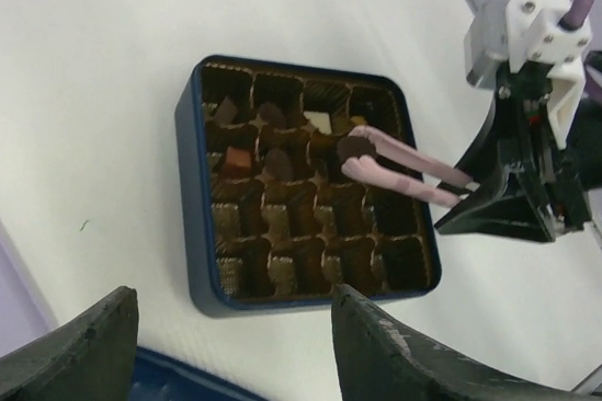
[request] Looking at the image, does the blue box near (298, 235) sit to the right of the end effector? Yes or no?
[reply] Yes
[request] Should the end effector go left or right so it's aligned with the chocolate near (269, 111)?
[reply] Right, that's it.
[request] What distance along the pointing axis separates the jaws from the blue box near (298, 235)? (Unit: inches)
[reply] The blue box near (298, 235) is 5.8 inches ahead.
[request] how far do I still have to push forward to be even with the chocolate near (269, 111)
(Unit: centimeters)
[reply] 23.8 centimeters ahead.
